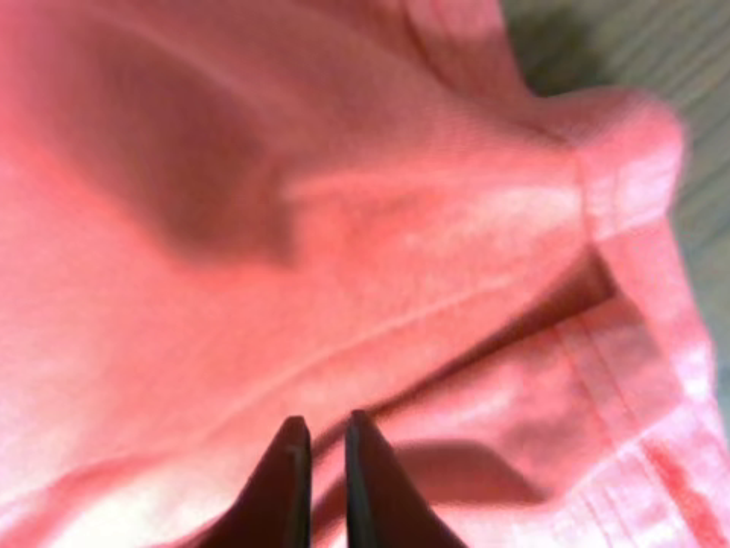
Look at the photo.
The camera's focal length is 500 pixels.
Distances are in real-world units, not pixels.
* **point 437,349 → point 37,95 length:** 11 cm.
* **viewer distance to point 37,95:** 10 cm.
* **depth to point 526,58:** 11 cm.
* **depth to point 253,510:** 6 cm.
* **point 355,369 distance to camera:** 13 cm.
